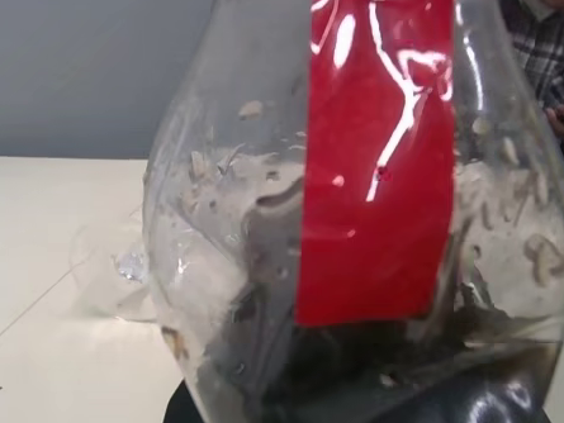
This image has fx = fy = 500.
In three-dimensional space, how far apart are the point at (164, 289) and the point at (12, 386)? Report lengths in m. A rough figure will do. Use a full sentence.
The 3D distance between the point at (164, 289) and the point at (12, 386) comes to 0.22 m.
How far is it from the point at (3, 371) over to the point at (252, 195)? Report lengths in m. A rough figure will do. Use a full sentence.
distance from the point at (3, 371) to the point at (252, 195) is roughly 0.25 m
Any idea how far the point at (25, 395) is from the point at (178, 245)? Report lengths in m. A rough figure will do. Use a full sentence.
The point at (178, 245) lies at a distance from the point at (25, 395) of about 0.22 m.
In terms of distance to the camera, which is greater: the point at (164, 289) or the point at (25, 395)? Use a full sentence.
As for the point at (164, 289) and the point at (25, 395), the farther away is the point at (25, 395).
